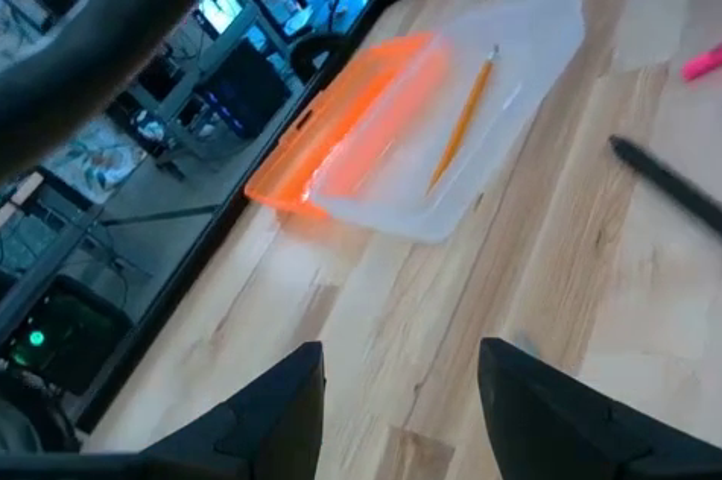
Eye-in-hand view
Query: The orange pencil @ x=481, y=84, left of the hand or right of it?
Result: My answer: right.
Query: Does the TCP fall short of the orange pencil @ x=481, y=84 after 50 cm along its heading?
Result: No.
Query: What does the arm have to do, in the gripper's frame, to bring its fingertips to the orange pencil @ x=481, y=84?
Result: The gripper should go 8.5 cm to the right, 6.8 cm up and 32.8 cm forward.
